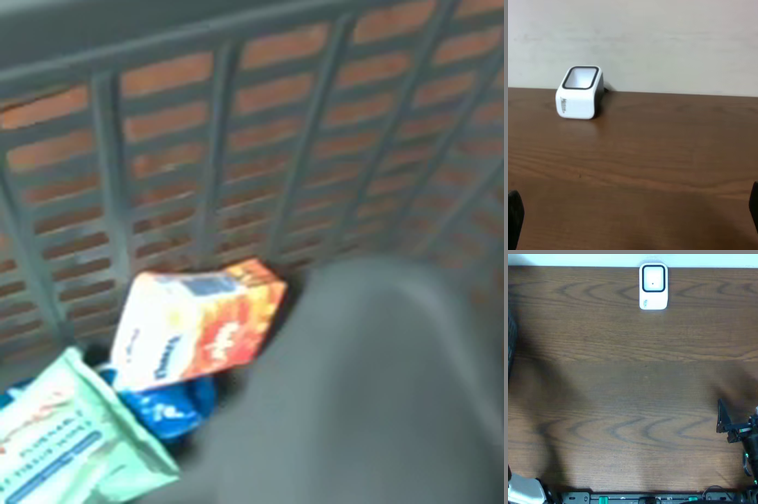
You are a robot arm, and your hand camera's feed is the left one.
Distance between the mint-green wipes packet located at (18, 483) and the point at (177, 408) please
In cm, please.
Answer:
Close to 8.0 cm.
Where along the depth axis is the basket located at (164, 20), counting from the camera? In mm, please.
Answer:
I'd estimate 177 mm.
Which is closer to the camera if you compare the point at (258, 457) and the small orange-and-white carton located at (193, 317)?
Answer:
The small orange-and-white carton located at (193, 317) is closer.
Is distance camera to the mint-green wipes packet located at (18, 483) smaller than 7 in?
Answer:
No.
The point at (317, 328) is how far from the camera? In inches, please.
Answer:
Around 15.5 in.
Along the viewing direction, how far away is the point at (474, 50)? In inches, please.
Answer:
9.8 in.
